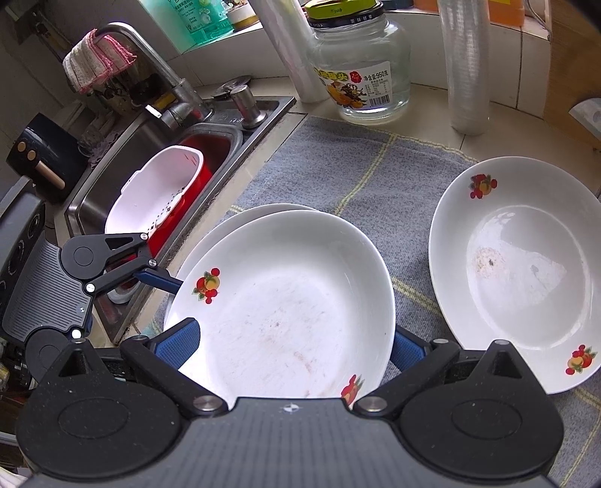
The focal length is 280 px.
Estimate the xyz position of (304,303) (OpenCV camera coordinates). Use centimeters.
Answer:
(0.8, 2.8, 16.7)

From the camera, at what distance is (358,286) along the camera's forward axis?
0.144 meters

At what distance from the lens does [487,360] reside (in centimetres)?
6.6

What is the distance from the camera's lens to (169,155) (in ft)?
1.465

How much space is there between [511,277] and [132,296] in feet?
1.359

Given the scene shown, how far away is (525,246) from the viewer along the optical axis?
16.1cm

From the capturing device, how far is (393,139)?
259 mm

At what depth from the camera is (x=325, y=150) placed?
0.284m

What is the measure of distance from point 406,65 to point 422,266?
0.697 ft

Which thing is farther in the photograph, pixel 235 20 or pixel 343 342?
pixel 235 20

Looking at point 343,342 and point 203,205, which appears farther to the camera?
point 203,205

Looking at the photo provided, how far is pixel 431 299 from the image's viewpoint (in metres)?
0.182

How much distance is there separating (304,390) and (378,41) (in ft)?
0.966

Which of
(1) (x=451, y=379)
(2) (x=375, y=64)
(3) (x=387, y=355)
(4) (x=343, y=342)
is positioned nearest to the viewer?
(1) (x=451, y=379)

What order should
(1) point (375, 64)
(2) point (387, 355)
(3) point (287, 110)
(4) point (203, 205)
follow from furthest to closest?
(3) point (287, 110), (4) point (203, 205), (1) point (375, 64), (2) point (387, 355)

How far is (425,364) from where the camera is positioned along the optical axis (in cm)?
7.1

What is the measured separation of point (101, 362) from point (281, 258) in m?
0.128

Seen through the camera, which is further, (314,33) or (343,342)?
(314,33)

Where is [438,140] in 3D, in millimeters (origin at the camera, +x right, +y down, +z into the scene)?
(152, -120, 240)

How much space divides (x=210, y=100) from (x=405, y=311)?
52.3cm

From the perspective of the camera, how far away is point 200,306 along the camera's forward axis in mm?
183

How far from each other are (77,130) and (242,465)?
1330 millimetres

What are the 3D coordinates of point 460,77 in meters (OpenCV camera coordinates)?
(0.157, -0.167, 0.183)
